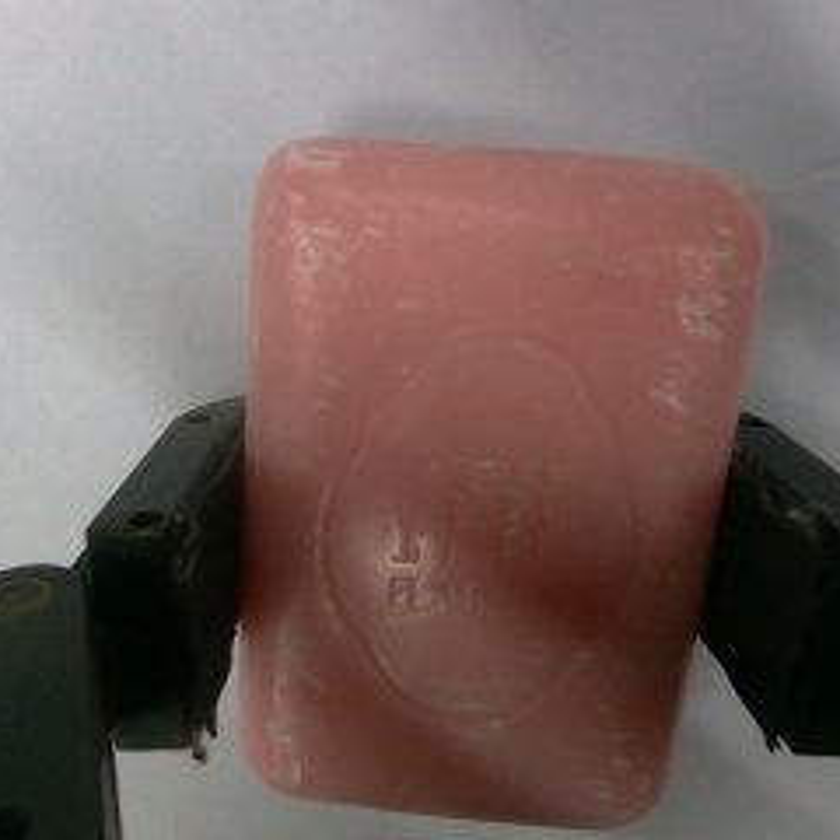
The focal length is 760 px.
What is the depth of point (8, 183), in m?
0.10
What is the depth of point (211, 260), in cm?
10.4
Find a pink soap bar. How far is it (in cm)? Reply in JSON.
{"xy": [509, 292], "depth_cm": 6.5}
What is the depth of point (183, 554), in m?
0.07
